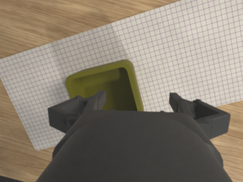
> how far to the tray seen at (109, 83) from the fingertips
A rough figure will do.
About 0.12 m
